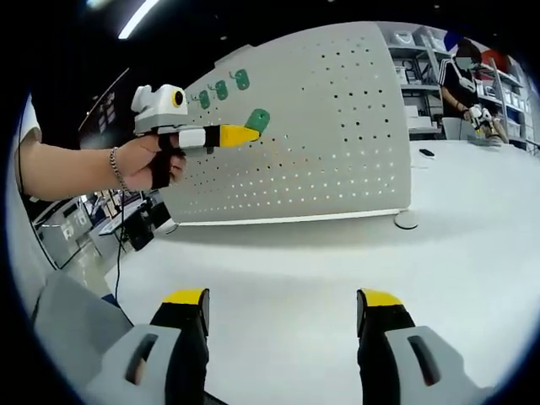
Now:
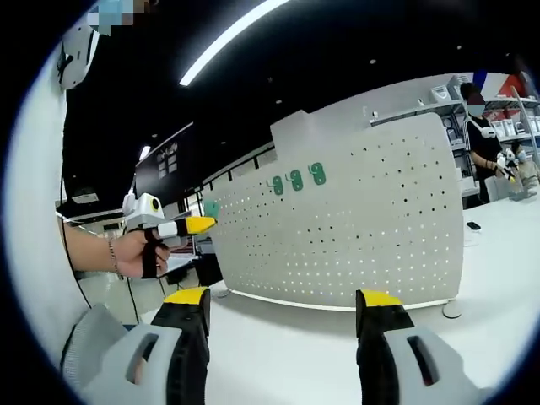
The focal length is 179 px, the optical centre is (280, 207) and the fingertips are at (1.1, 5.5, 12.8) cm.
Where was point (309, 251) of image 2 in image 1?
[253, 169]
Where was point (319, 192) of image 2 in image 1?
[246, 99]
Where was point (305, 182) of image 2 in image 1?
[229, 90]
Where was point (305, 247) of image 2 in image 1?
[249, 165]
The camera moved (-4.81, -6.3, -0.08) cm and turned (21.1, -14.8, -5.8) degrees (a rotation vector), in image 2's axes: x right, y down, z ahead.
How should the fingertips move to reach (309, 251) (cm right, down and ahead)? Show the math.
Same point in image 1: (253, 169)
Lens distortion: too large to triangulate
Depth by eye ~ 38.6 cm
Right of the camera ~ 6.5 cm
Down from the camera ~ 9.9 cm
Offset = (right, down, depth) - fingertips = (6.5, 9.9, 38.6) - (1.1, 5.5, 12.8) = (5.4, 4.4, 25.8) cm
If I closed now, would that point be between the fingertips? no
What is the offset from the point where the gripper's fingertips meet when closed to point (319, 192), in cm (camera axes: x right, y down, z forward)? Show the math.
Same point in image 1: (246, 99)
Lens distortion: too large to triangulate
Depth by eye ~ 35.4 cm
Right of the camera ~ 7.9 cm
Down from the camera ~ -3.0 cm
Offset = (right, down, depth) - fingertips = (7.9, -3.0, 35.4) - (1.1, 5.5, 12.8) = (6.8, -8.5, 22.6) cm
If I closed now, would that point be between the fingertips? no
